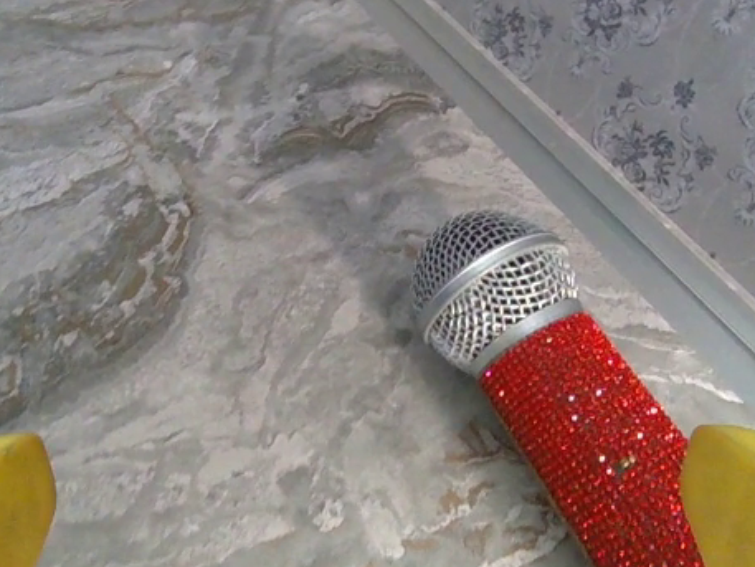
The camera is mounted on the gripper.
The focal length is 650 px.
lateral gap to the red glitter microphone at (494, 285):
right 36 mm
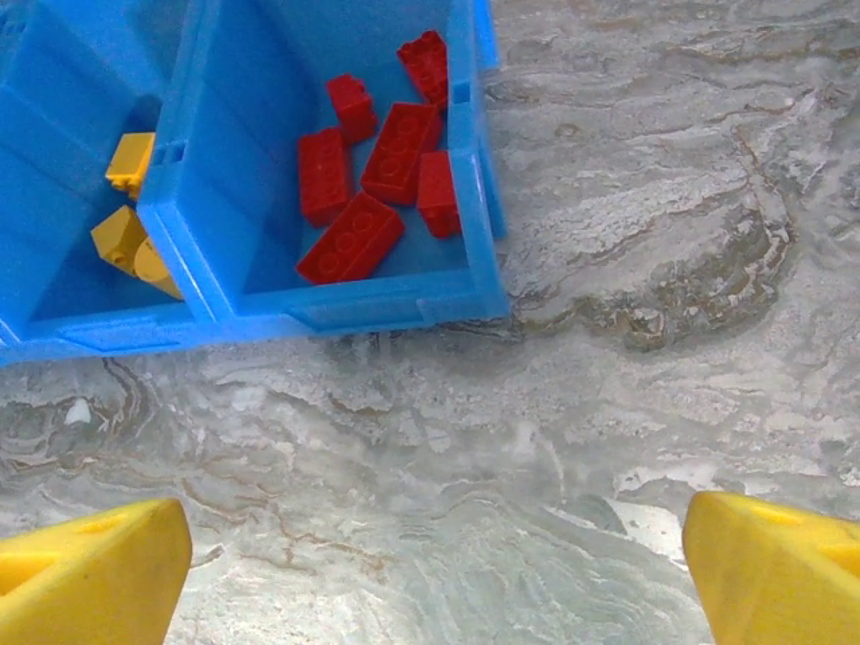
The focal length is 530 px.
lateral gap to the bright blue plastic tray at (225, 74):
left 114 mm
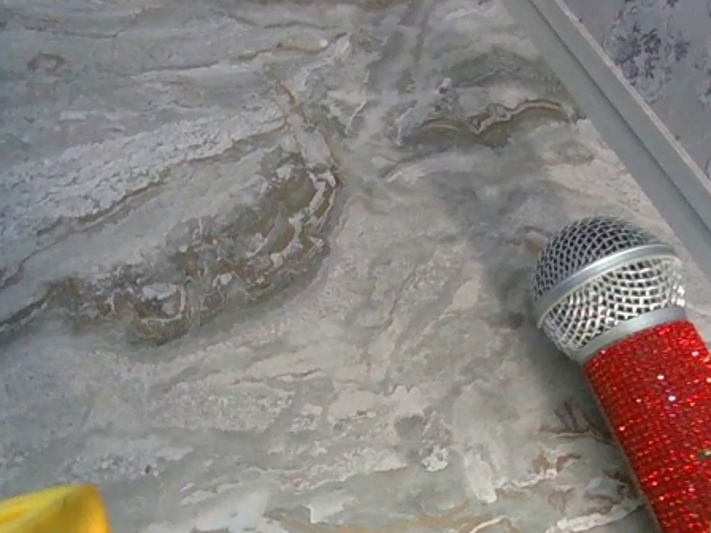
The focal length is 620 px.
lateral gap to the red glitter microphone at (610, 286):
right 63 mm
